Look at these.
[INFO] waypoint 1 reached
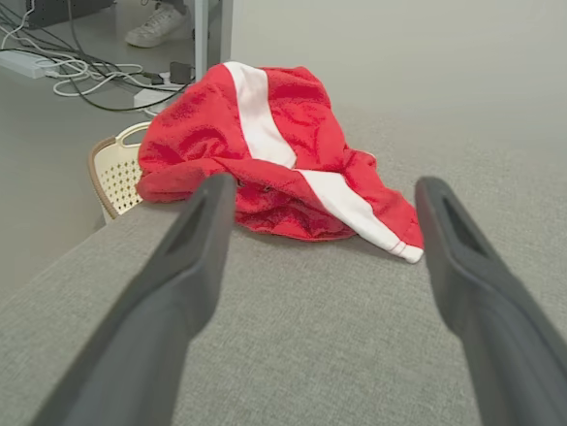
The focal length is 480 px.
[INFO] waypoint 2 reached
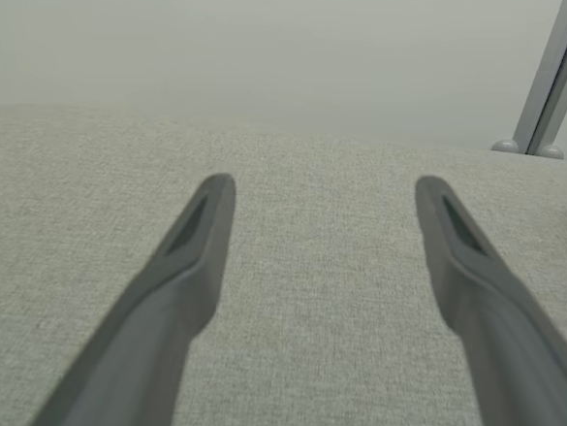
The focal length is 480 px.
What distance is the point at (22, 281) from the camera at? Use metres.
0.254

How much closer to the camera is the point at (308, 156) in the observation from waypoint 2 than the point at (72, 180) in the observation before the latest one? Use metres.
0.807

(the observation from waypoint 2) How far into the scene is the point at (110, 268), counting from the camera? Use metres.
0.263

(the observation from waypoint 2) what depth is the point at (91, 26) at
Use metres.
0.694

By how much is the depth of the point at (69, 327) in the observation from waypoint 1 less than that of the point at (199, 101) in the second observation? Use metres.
0.450

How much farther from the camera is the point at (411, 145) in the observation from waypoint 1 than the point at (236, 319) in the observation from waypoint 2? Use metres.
0.248

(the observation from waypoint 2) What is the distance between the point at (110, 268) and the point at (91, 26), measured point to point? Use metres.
0.558

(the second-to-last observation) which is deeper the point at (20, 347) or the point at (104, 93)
point at (104, 93)

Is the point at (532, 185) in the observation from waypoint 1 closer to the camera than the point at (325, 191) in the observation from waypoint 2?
No.

